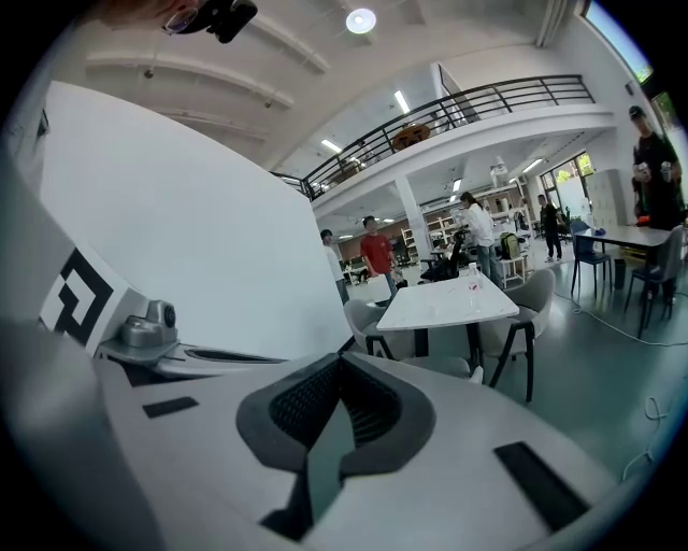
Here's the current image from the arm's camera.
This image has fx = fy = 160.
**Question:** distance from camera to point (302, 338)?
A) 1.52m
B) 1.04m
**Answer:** A) 1.52m

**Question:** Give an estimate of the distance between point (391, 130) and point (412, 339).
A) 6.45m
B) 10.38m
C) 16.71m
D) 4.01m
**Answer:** D) 4.01m

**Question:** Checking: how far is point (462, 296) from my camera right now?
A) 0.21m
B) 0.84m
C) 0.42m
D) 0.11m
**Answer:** B) 0.84m

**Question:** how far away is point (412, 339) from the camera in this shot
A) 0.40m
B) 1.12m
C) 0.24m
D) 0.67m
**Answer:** B) 1.12m

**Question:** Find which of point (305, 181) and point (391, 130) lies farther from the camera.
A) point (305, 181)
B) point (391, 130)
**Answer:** A) point (305, 181)

